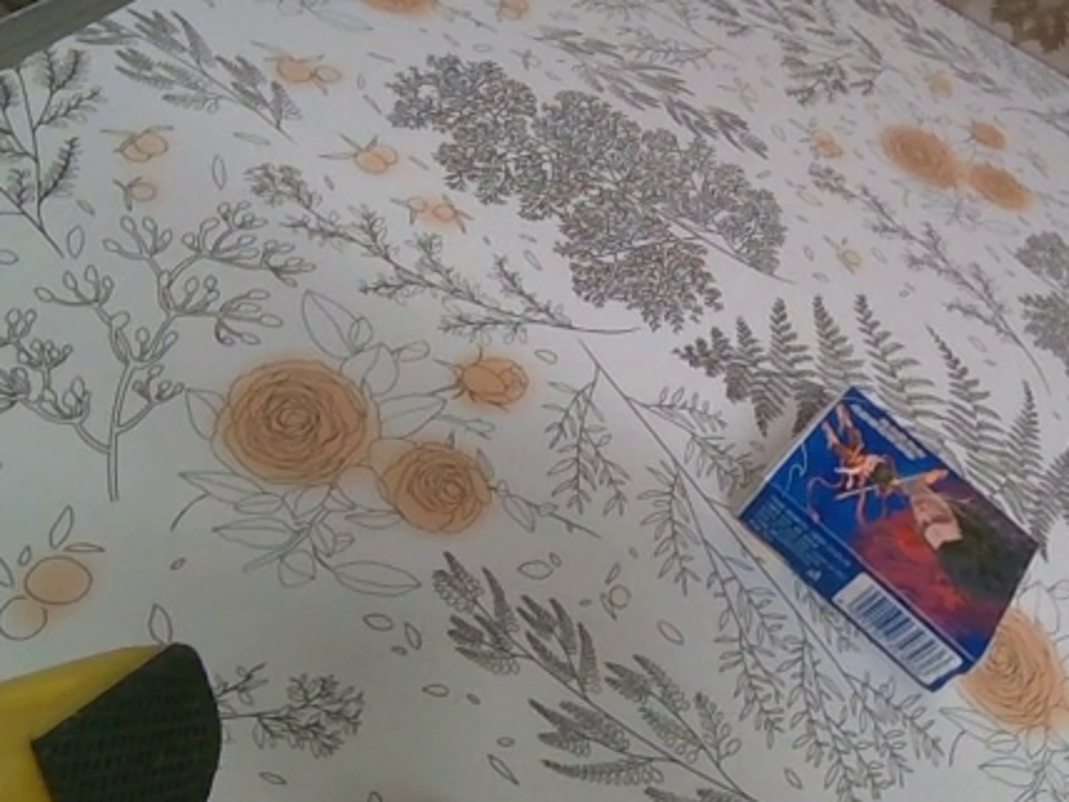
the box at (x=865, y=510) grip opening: 7.3 centimeters
